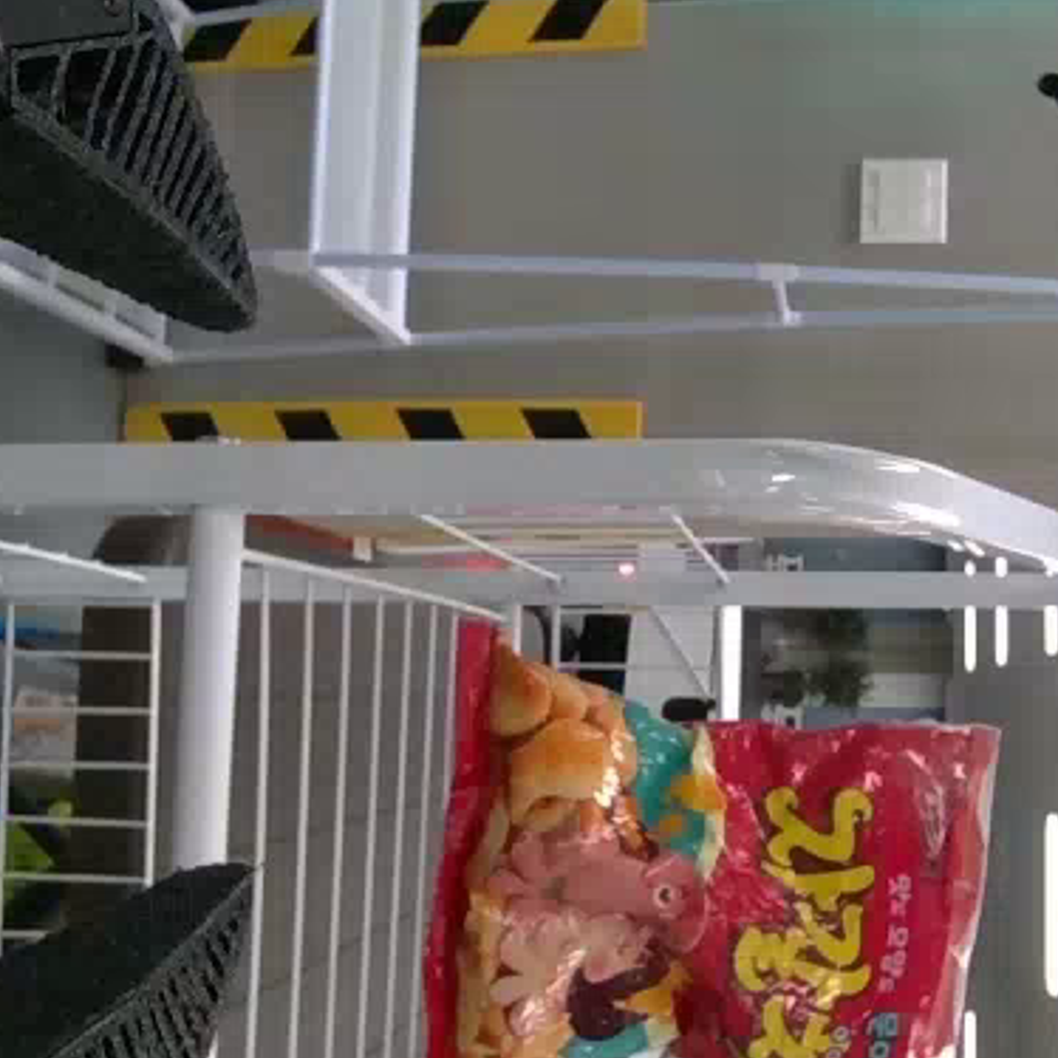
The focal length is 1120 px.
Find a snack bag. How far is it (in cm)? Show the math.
Location: (827, 960)
Edges: (707, 928), (969, 955)
Span in the image = sqrt((969 - 707)^2 + (955 - 928)^2) = 263 px
Physical span ≈ 9.9 cm
Distance = focal length * physical span / span in the image = 1120 * 9.9 / 263 = 42.2 cm
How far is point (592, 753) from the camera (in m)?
0.405
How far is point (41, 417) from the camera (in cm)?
147.0
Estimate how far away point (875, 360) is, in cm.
156.4
